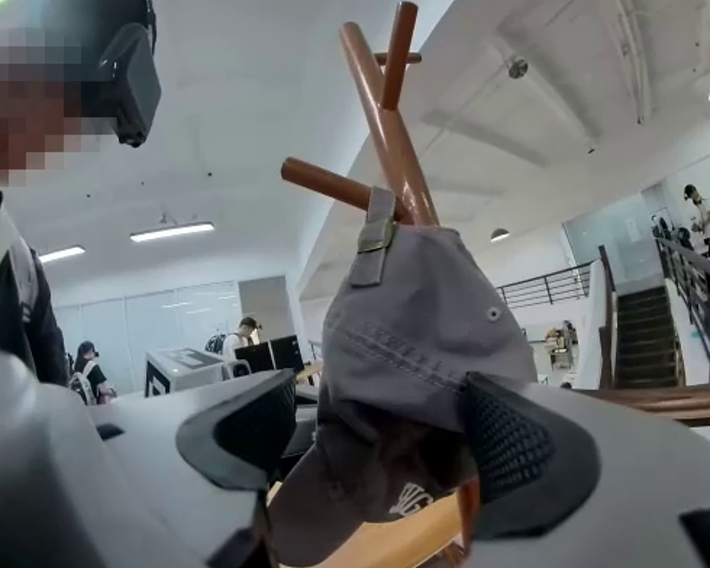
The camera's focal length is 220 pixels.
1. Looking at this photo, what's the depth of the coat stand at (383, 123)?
16.3 cm
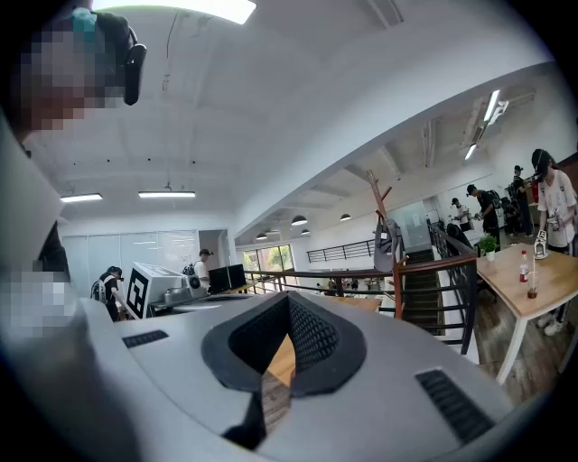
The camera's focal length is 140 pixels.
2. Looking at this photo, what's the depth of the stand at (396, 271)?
63.4 cm
